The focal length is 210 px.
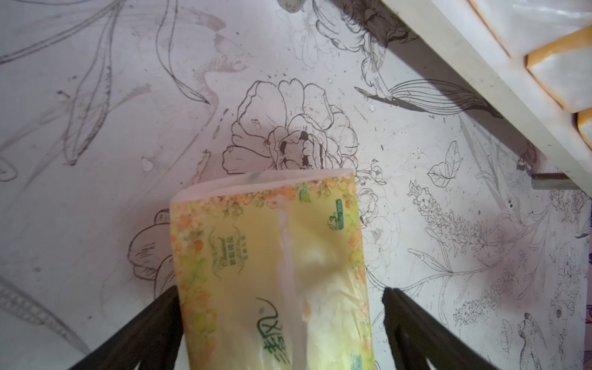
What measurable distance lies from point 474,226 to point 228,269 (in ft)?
0.981

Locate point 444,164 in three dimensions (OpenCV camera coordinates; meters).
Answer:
(0.171, -0.017, 0.224)

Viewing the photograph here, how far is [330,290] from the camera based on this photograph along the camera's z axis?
0.335 ft

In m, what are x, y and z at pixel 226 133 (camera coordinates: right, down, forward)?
(-0.037, -0.028, 0.127)

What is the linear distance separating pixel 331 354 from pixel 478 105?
0.315 metres

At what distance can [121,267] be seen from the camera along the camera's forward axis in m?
0.104

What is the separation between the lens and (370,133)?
0.178m

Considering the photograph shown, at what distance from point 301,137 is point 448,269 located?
216 millimetres

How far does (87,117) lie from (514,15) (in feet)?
0.800

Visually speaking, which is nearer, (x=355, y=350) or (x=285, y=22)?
(x=355, y=350)

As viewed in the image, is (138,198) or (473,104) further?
(473,104)

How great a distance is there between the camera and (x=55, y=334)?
93 mm

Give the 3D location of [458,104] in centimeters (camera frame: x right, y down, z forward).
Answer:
(19.7, -8.3, 23.8)

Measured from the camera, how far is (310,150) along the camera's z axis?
0.500 ft

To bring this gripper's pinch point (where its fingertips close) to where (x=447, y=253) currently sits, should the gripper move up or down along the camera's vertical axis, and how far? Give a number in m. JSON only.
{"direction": "down", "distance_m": 0.023}

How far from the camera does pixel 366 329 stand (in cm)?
11.1

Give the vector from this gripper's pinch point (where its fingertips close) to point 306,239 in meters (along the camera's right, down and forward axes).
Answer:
(0.009, -0.025, 0.003)

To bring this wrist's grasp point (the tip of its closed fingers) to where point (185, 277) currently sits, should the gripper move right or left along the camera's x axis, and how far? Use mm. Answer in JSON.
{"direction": "left", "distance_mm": 38}

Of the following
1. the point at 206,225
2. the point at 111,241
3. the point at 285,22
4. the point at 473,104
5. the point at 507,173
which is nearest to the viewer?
the point at 206,225

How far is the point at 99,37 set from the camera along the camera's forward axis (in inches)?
4.00

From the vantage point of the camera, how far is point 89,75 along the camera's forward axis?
100mm

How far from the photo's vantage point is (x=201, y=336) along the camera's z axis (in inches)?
3.09

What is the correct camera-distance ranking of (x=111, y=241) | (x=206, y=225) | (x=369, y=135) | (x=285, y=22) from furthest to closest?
(x=369, y=135)
(x=285, y=22)
(x=111, y=241)
(x=206, y=225)

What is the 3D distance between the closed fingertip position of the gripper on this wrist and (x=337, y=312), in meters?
0.028

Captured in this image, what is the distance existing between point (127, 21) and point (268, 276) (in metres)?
0.138

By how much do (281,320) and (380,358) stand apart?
0.489 feet

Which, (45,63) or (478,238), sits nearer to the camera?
(45,63)
